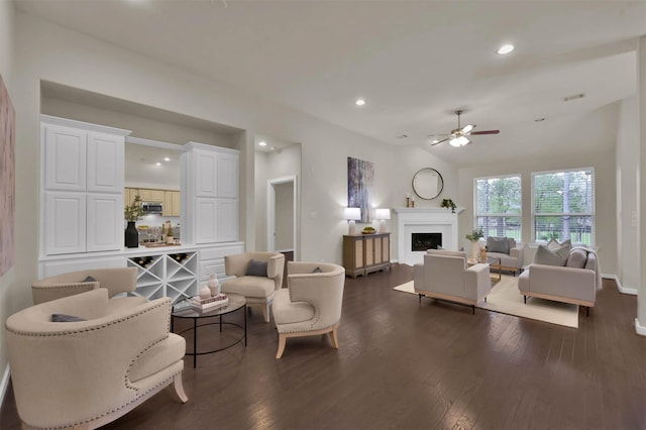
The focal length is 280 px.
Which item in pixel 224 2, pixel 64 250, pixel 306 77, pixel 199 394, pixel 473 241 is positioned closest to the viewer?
pixel 199 394

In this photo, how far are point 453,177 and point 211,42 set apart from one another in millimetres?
6948

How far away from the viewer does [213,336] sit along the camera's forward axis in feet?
10.5

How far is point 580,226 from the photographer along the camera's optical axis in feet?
20.6

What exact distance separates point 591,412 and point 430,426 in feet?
3.79

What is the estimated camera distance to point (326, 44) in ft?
10.8

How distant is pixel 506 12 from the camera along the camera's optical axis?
2.70 m

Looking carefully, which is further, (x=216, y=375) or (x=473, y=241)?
(x=473, y=241)

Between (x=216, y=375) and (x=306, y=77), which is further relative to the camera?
(x=306, y=77)

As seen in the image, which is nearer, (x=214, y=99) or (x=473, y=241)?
(x=214, y=99)

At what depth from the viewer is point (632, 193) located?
4.62m

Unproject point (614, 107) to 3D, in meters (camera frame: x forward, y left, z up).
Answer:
(5.11, -5.22, 1.93)

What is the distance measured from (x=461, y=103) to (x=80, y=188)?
563 cm

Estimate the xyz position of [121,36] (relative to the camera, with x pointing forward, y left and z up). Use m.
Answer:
(3.23, 2.29, 2.02)

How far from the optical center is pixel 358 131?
21.9ft

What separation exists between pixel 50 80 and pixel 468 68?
15.9ft

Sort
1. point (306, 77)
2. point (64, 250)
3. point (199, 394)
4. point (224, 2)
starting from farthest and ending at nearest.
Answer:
point (306, 77)
point (64, 250)
point (224, 2)
point (199, 394)

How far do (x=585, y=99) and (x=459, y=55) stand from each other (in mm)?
3000

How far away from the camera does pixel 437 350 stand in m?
2.83

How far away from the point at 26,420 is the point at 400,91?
505cm

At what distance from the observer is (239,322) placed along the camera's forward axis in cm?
357

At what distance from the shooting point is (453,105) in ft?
16.3

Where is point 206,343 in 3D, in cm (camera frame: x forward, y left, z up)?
(301, 123, -136)
